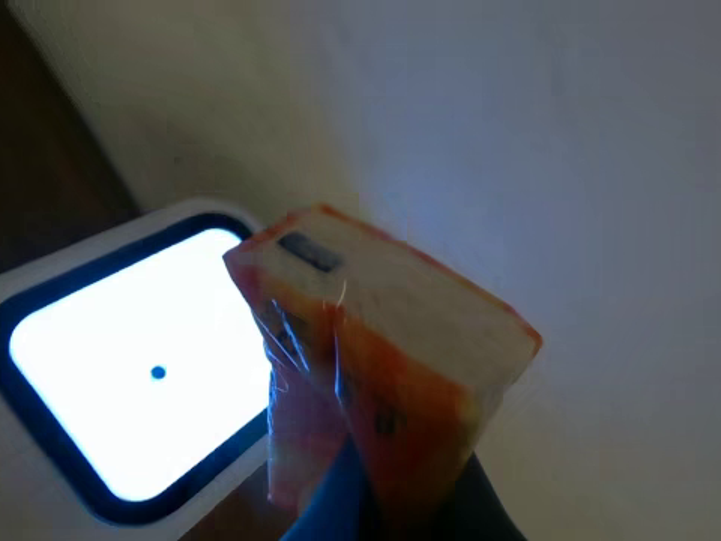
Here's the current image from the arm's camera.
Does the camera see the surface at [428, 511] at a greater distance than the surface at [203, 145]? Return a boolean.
false

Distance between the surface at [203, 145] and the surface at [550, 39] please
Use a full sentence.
A string stretched from the surface at [203, 145] to the surface at [550, 39] would measure 164mm.

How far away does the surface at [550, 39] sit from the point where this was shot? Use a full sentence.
The estimated depth of the surface at [550, 39] from the camera is 155mm.

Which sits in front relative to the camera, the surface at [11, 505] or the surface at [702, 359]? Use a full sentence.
In the depth comparison of the surface at [11, 505] and the surface at [702, 359], the closer one is the surface at [11, 505].

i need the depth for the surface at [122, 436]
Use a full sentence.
The camera is separated from the surface at [122, 436] by 141mm.

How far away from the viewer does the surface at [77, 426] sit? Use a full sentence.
In this image, the depth of the surface at [77, 426] is roughly 136mm.

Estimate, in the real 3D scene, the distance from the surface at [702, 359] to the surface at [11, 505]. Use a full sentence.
A string stretched from the surface at [702, 359] to the surface at [11, 505] would measure 211mm.

